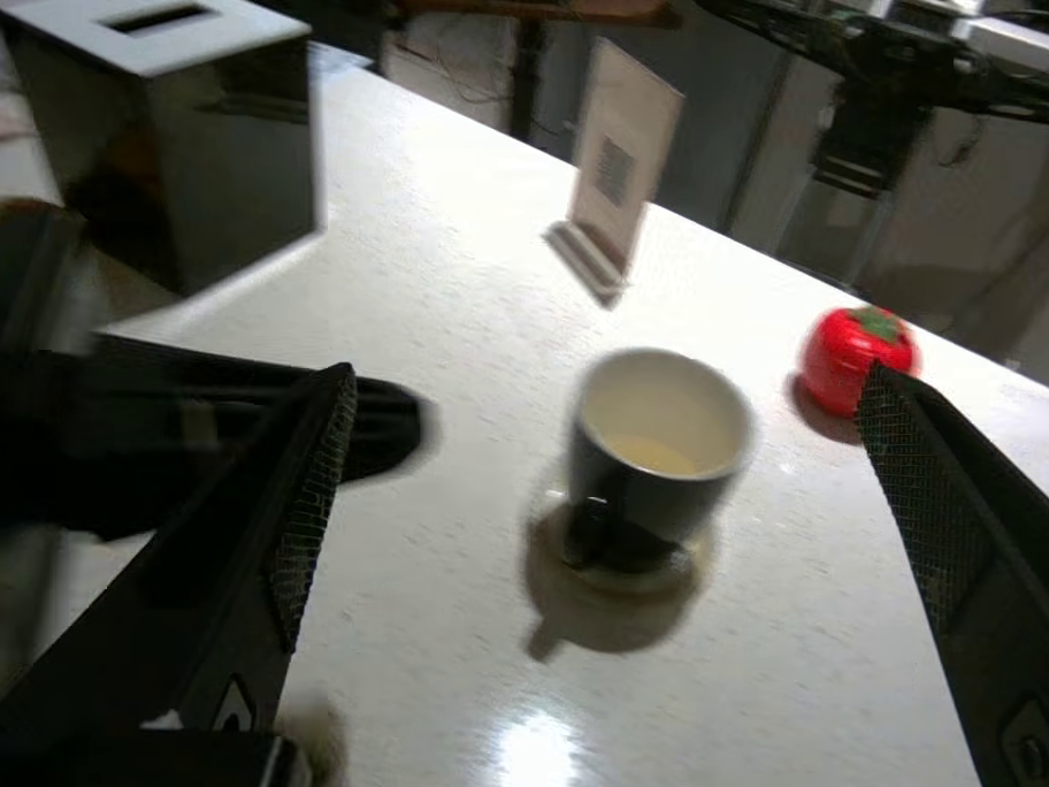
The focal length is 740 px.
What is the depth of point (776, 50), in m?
1.50
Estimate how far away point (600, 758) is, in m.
0.34
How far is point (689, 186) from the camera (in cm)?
179.0
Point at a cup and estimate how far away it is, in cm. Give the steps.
Position in the image: (664, 415)
Endpoints: (651, 569), (669, 353)
Size in the image = √((669 − 651)² + (569 − 353)²) = 217 px
Actual size ≈ 11.3 cm
Depth = focal length × actual size ÷ size in the image = 740 × 11.3 ÷ 217 = 38.5 cm
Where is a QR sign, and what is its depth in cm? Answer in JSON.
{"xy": [612, 168], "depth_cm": 57.9}
